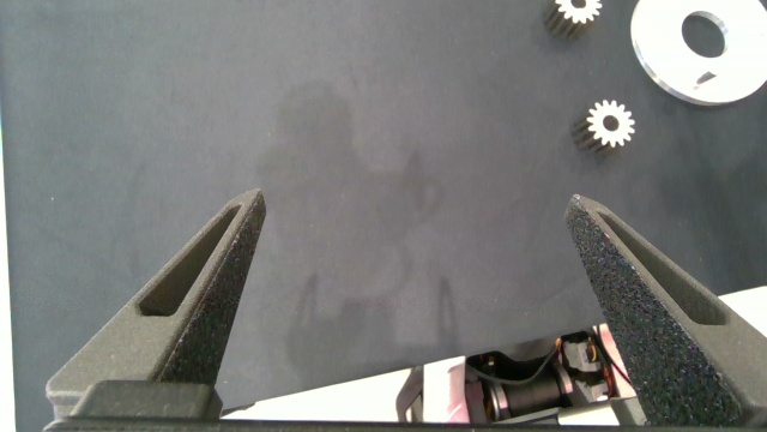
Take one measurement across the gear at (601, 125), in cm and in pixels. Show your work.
Physical span ≈ 3.8 cm
Opposite edges: (590, 115), (623, 146)
Span in the image = √((623 − 590)² + (146 − 115)²) = 45 px
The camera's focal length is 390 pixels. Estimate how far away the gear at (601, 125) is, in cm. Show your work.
Distance = focal length × physical span ÷ span in the image = 390 × 3.8 ÷ 45 = 32.9 cm
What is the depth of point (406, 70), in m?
0.350
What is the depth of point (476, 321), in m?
0.319
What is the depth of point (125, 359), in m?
0.067
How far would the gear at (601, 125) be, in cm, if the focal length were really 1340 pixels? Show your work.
Distance = focal length × physical span ÷ span in the image = 1340 × 3.8 ÷ 45 = 113.2 cm
